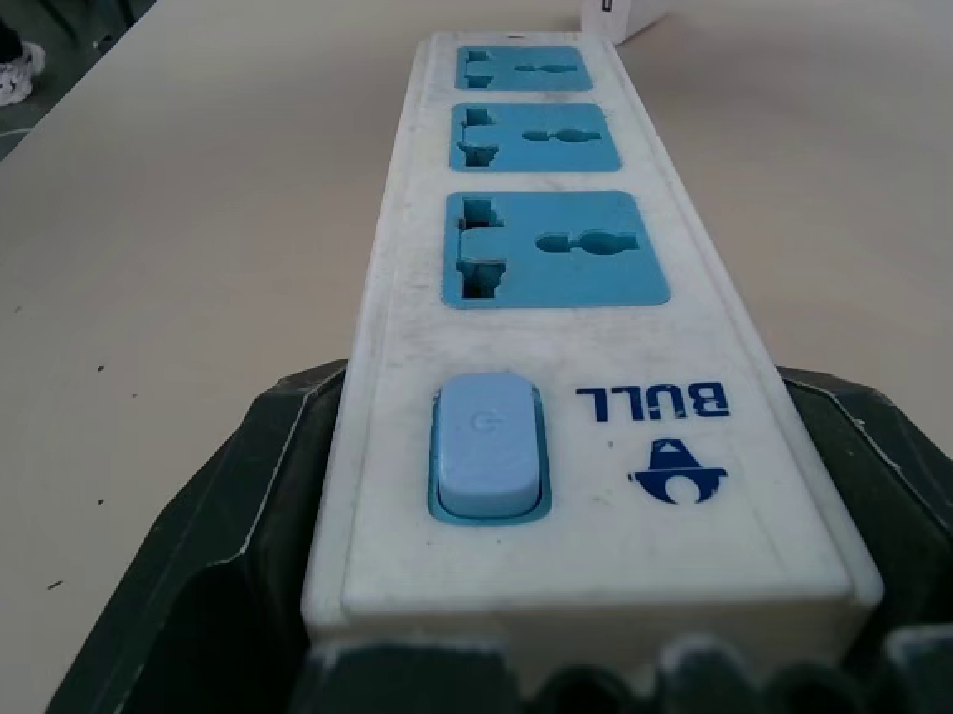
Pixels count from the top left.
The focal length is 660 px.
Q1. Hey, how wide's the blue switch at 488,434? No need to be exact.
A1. 1cm wide.

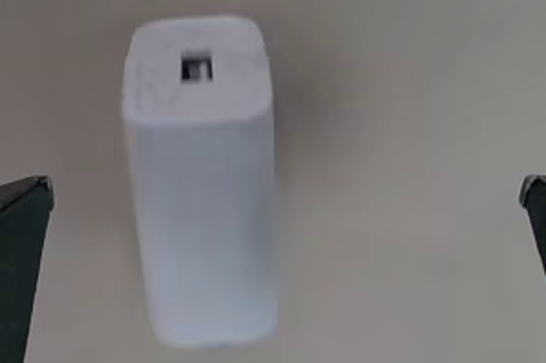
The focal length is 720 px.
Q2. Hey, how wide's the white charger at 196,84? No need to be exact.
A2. 2cm wide.

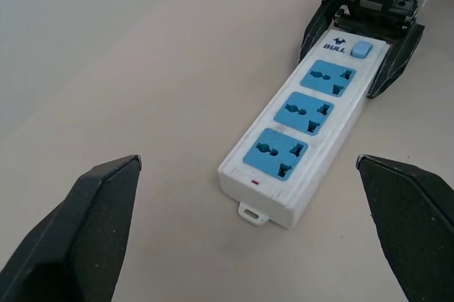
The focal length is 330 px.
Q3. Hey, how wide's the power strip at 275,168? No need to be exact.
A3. 6cm wide.

